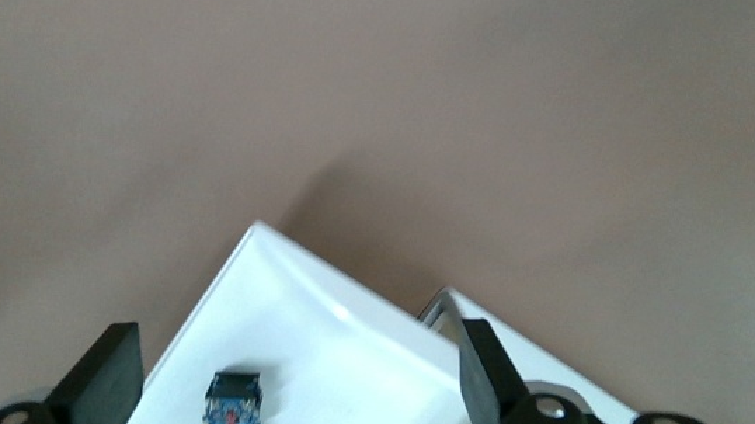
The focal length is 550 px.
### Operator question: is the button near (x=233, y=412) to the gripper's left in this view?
Yes

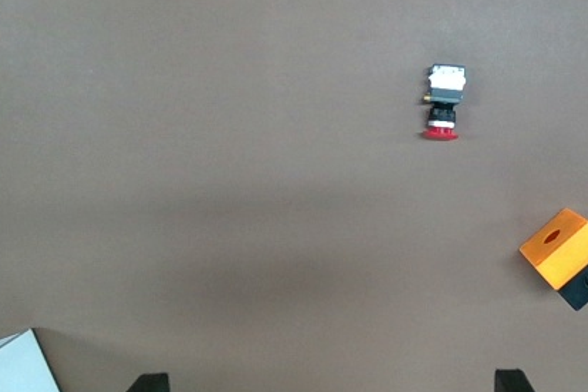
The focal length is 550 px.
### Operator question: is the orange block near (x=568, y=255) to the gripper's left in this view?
No

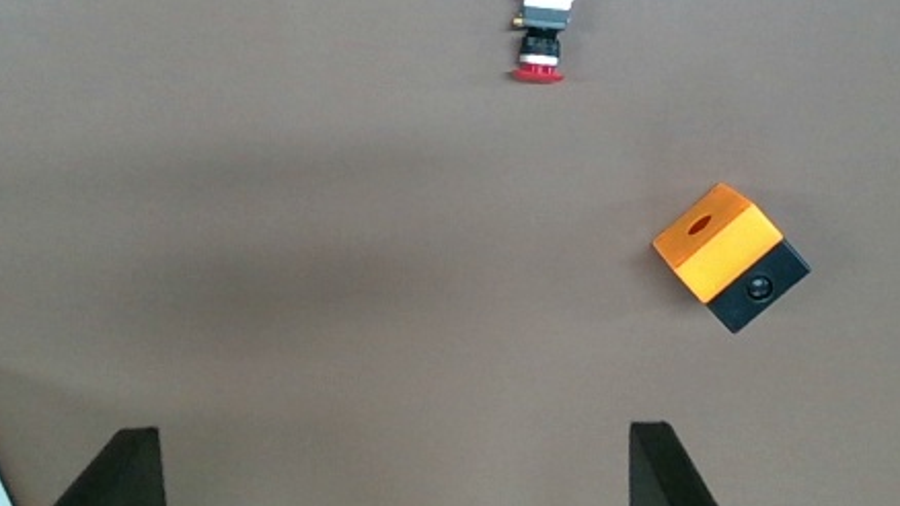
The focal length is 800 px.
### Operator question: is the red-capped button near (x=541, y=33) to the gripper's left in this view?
No

